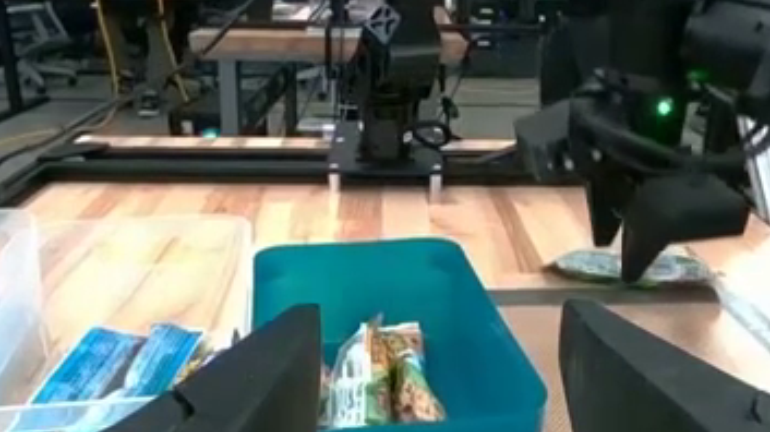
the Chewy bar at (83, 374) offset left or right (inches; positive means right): -6.7
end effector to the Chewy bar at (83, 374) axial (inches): 8.8
